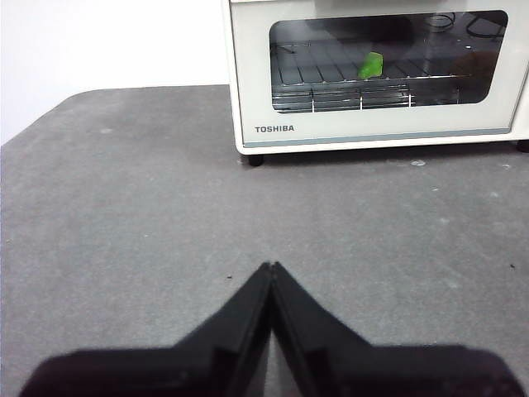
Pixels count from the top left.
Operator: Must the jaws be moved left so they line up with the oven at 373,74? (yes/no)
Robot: No.
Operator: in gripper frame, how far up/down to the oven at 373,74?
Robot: It's 2.2 in up in the gripper's frame.
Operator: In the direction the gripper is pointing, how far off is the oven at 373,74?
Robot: About 11.5 in along the axis.
